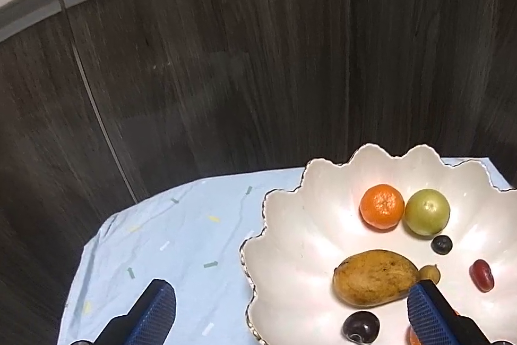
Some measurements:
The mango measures five centimetres across.
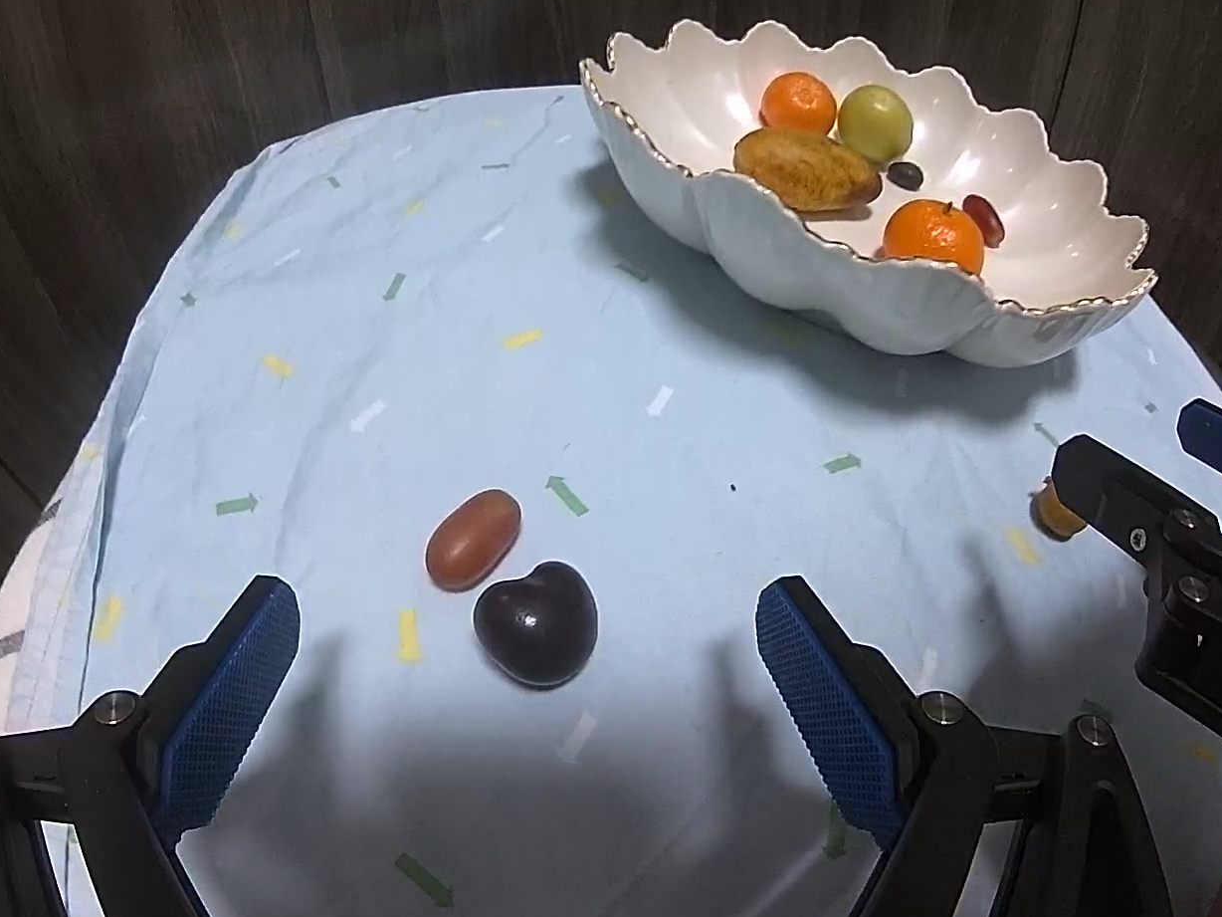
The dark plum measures three centimetres across.
